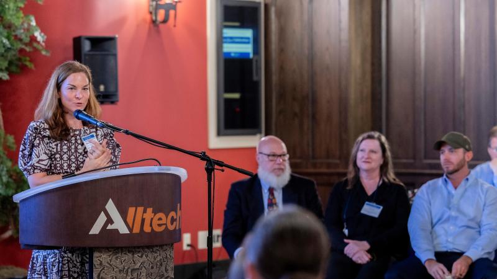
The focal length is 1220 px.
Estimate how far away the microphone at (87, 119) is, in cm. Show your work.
Edge pixels: (73, 112), (105, 125)
True span parallel to the image plane ≈ 13.2 cm
Span in the image = √((105 − 73)² + (125 − 112)²) = 35 px
Distance from the camera = focal length × true span / span in the image = 1220 × 13.2 / 35 = 460.1 cm
